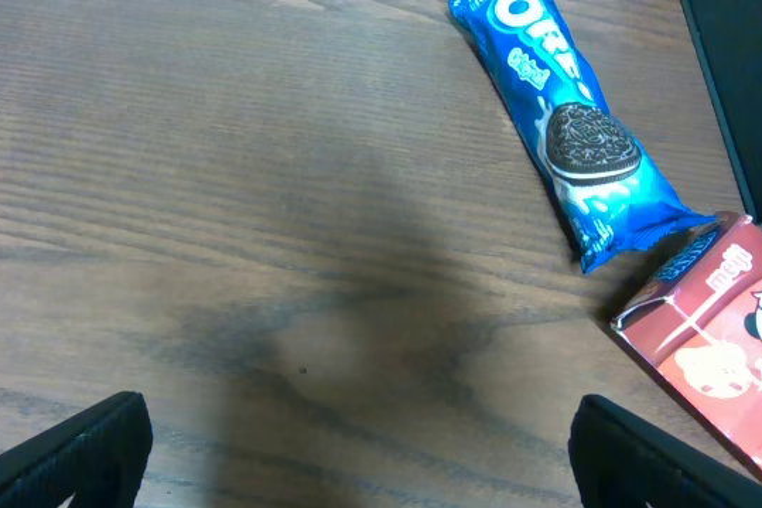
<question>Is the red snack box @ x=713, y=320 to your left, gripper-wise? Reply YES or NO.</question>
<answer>NO</answer>
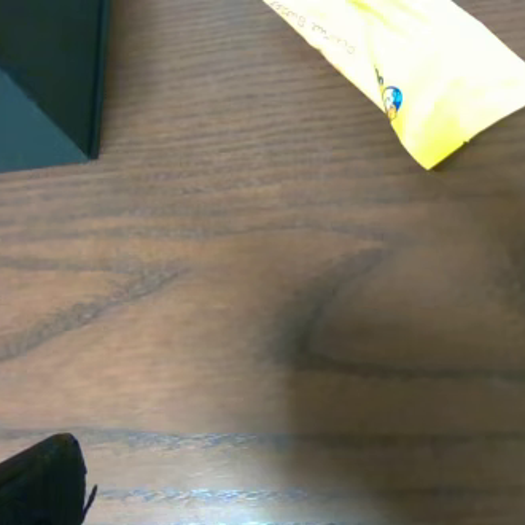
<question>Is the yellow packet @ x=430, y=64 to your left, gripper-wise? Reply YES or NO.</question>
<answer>NO</answer>
